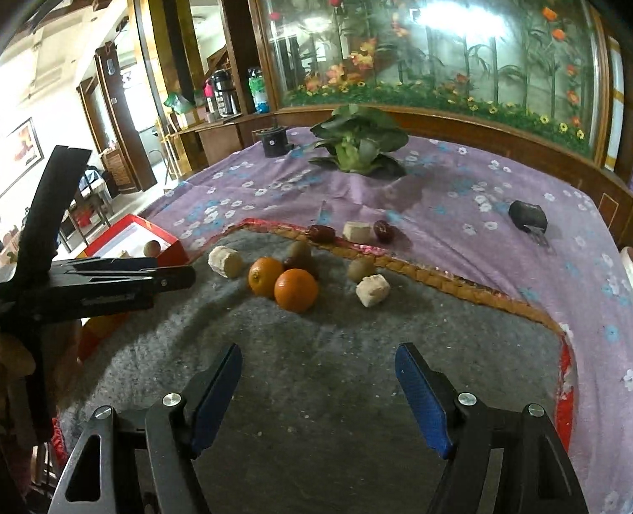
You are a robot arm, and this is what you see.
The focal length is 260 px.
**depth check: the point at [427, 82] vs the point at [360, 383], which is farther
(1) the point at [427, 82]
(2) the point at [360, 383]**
1

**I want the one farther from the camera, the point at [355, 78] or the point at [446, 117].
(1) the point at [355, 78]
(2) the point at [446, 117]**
1

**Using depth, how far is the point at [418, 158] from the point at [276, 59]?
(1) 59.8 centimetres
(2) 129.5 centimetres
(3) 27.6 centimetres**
2

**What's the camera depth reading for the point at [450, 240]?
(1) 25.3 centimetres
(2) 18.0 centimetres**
1

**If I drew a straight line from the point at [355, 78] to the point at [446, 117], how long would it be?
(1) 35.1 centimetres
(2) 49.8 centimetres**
2

